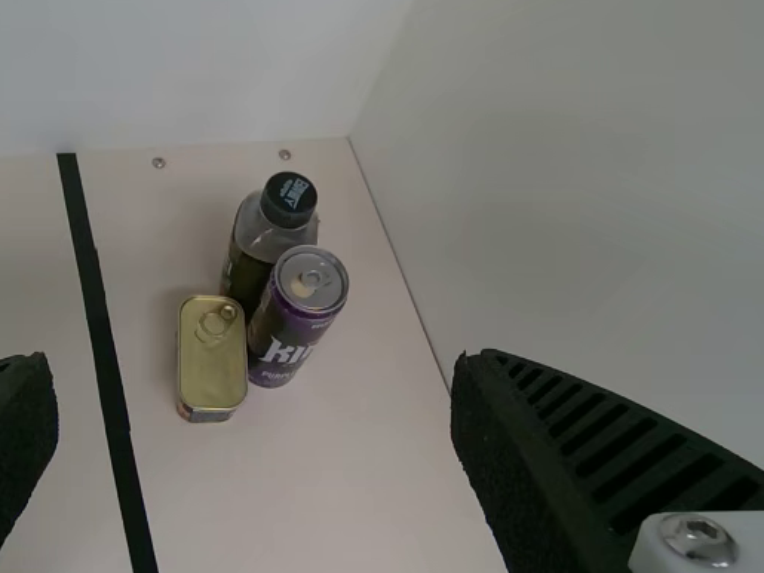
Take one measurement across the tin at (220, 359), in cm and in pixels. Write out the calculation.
Physical size ≈ 5.7 cm
Edges: (177, 359), (247, 359)
Size in pixels = 247 − 177 = 70 px
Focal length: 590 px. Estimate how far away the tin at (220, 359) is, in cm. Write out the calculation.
Distance = focal length × physical size ÷ size in pixels = 590 × 5.7 ÷ 70 = 48.0 cm
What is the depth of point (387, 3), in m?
0.530
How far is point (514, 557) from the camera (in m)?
0.086
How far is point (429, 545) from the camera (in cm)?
50.5
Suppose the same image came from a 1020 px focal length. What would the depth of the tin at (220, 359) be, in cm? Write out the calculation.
Distance = focal length × physical size ÷ size in pixels = 1020 × 5.7 ÷ 70 = 83.1 cm
